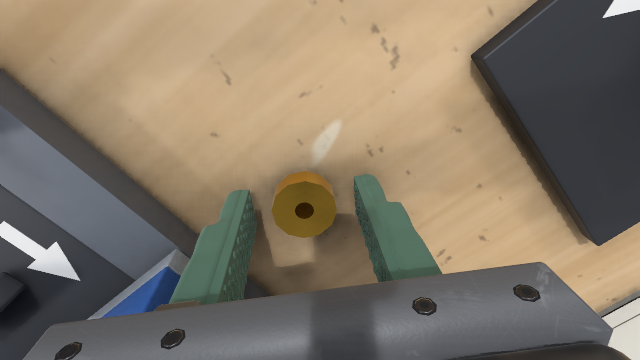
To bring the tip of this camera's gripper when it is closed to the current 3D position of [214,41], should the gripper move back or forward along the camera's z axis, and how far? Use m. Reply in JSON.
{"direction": "back", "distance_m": 0.025}

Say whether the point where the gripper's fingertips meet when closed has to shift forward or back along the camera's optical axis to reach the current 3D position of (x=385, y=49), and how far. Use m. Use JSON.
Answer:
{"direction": "back", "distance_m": 0.019}

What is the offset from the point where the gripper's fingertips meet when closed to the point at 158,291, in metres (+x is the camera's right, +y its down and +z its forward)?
(-0.055, 0.033, -0.031)

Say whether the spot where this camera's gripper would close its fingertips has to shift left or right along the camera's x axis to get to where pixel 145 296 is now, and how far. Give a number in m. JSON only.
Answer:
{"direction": "left", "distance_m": 0.060}

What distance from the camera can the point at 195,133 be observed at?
154mm

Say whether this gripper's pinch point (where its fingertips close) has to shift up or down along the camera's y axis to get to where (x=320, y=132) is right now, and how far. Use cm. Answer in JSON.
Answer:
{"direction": "up", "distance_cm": 3.2}

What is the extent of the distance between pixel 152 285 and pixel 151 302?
0.012 m

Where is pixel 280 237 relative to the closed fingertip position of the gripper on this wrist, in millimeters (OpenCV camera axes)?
(-13, 21, 17)

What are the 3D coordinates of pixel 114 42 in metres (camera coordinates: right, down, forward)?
(-0.082, -0.055, 0.137)

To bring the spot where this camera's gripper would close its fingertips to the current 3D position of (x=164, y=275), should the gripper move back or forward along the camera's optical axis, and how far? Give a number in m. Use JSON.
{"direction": "back", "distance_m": 0.023}

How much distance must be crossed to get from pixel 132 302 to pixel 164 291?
1.6 centimetres

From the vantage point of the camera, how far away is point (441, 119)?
0.158m

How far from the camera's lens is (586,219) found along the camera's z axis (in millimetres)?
173

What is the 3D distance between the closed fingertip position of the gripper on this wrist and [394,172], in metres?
0.047

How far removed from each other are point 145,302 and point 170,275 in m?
0.016

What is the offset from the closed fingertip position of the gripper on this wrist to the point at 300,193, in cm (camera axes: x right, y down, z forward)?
(-0.1, -0.4, -1.1)

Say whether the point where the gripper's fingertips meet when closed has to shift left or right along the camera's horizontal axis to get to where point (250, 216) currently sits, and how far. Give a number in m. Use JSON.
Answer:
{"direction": "left", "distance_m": 0.023}

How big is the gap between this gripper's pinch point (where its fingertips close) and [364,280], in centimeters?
6.7

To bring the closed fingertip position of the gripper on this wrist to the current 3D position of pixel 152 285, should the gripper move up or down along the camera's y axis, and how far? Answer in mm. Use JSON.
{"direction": "down", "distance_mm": 33}

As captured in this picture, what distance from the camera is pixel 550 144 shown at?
0.505ft
